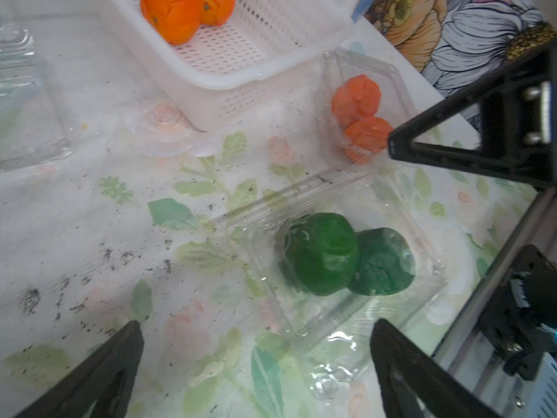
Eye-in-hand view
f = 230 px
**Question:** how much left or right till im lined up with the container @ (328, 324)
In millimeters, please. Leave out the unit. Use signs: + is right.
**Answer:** +68

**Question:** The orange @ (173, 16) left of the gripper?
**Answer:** yes

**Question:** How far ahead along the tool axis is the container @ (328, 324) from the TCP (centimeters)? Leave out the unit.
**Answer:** 9.3

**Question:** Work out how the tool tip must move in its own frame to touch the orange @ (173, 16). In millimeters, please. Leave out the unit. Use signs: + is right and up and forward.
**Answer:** [-111, +152, +307]

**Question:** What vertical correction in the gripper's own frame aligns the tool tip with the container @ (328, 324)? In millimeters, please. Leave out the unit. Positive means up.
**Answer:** -117

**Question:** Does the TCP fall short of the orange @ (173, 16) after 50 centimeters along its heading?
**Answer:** no

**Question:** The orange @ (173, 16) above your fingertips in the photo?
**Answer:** yes

